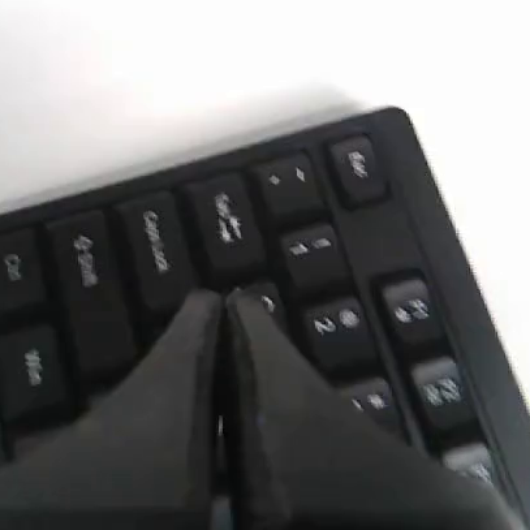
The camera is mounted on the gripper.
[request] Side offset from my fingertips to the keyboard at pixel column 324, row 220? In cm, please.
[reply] Right 2.8 cm
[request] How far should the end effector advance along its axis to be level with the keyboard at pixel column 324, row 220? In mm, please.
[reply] 56 mm
